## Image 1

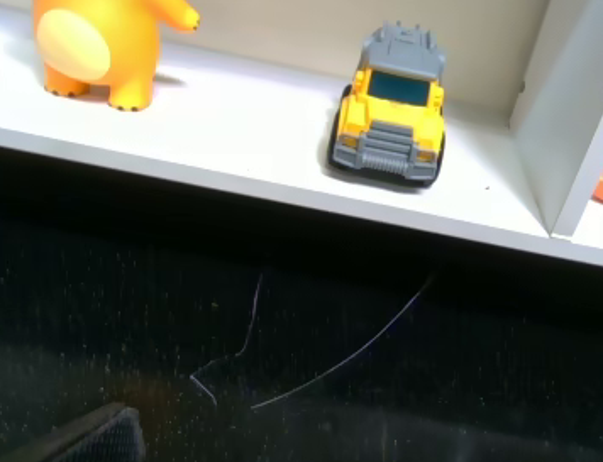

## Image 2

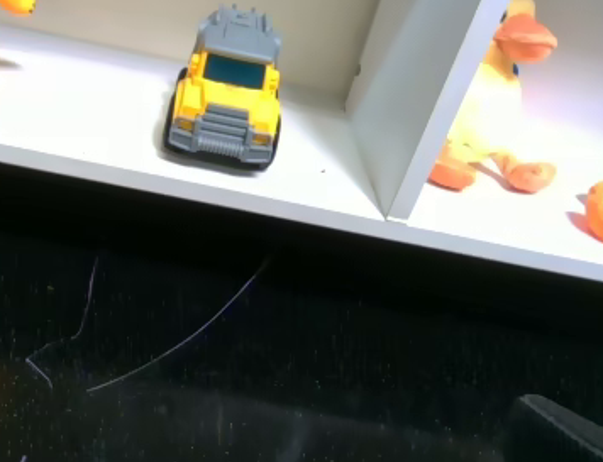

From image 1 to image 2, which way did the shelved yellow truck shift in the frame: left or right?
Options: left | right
left
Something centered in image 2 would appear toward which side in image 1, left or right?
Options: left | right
right
